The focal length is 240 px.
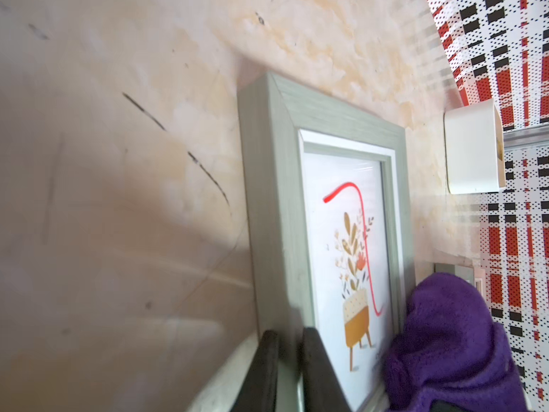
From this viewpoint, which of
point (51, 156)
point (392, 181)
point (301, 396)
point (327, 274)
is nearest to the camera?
point (51, 156)

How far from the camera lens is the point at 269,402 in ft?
0.204

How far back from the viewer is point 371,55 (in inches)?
7.65

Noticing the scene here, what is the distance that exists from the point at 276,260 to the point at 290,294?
13mm

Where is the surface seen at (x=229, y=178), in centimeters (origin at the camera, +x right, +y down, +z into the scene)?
(-1.8, -1.0, 9.7)

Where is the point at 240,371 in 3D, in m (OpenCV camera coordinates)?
(-0.013, 0.063, 0.097)

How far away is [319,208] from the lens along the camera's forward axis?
0.414 ft

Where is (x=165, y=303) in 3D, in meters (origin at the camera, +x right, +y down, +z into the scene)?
(-0.035, 0.030, 0.079)

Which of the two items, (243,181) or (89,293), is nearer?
(89,293)

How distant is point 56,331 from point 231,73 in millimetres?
96

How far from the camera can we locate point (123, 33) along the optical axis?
0.243 feet

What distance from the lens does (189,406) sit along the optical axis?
3.27 inches

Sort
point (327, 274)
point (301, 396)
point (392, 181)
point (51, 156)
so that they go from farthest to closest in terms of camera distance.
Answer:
point (392, 181)
point (327, 274)
point (301, 396)
point (51, 156)

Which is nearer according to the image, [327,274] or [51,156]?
[51,156]

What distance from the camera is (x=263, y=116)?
0.095 meters

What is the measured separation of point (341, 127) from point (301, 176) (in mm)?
45

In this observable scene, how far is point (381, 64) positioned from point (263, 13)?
0.139 metres

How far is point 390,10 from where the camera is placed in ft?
0.744

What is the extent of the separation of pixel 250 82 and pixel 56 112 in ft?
0.224

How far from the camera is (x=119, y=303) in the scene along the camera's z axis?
71 millimetres

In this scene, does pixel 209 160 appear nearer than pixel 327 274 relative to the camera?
Yes

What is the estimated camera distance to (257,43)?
110 millimetres

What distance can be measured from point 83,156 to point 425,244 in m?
0.307
